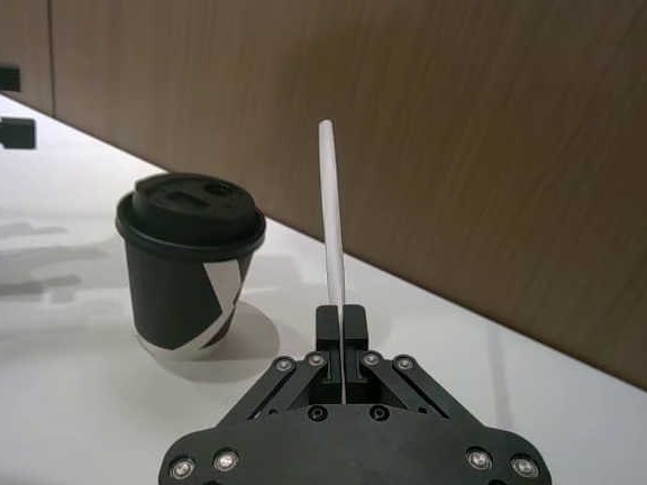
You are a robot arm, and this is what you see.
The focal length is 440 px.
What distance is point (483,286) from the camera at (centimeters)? Close to 42.3 centimeters.
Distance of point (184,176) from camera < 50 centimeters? Yes
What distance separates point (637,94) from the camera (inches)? About 12.9 inches.
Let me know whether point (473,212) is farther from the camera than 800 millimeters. No
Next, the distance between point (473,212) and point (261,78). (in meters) Somewhere around 0.258 meters.
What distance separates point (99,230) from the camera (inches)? I'd say 16.6 inches.
